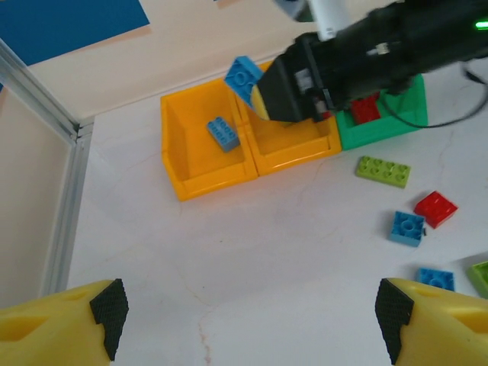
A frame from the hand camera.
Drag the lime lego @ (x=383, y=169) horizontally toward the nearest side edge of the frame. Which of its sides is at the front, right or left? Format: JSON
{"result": "right"}

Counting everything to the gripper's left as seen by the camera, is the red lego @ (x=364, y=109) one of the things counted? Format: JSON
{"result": "no"}

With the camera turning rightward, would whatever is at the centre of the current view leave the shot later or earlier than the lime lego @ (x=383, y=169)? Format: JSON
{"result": "earlier"}

